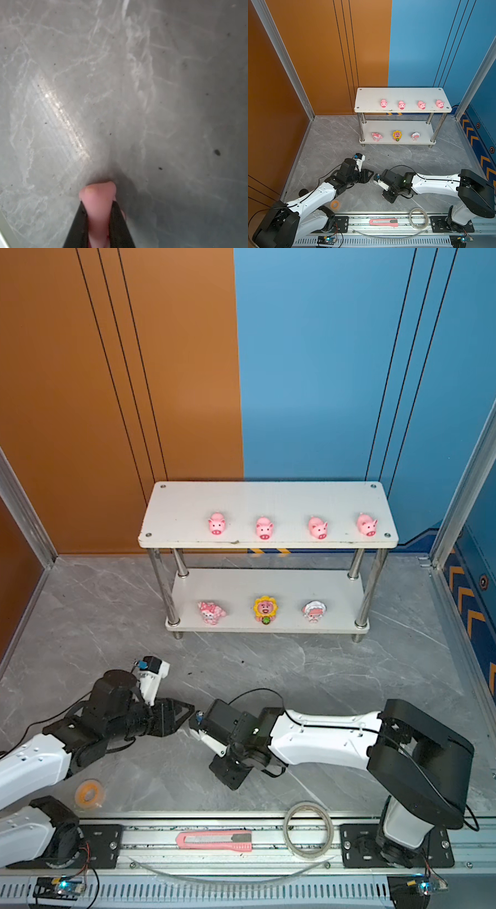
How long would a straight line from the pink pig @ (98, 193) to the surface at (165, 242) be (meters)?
Best guess: 0.058m.
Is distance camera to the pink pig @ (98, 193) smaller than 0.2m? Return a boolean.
True
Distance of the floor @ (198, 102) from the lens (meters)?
Estimated at 0.101m.
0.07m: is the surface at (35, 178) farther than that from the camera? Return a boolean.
True
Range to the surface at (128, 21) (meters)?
Around 0.095m.
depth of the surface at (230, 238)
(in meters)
Estimated at 0.111m.
